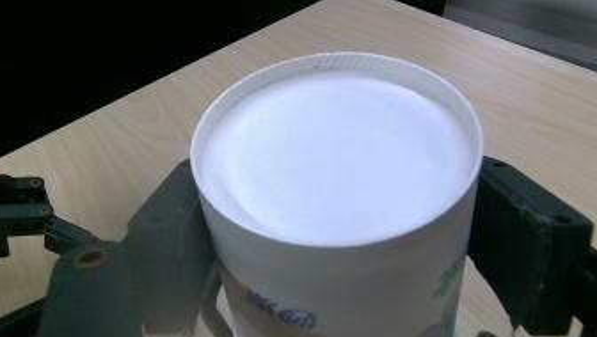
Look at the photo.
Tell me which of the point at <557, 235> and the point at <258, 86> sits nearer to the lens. point at <557, 235>
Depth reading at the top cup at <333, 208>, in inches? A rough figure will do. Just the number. 3
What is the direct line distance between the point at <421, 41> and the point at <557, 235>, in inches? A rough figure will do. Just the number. 16
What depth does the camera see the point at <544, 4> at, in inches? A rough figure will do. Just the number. 64
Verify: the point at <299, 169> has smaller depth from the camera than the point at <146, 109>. Yep.
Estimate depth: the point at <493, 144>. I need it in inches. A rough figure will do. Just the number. 13
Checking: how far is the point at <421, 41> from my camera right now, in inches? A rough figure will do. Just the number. 17
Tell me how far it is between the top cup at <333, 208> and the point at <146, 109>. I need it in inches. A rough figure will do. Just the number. 16
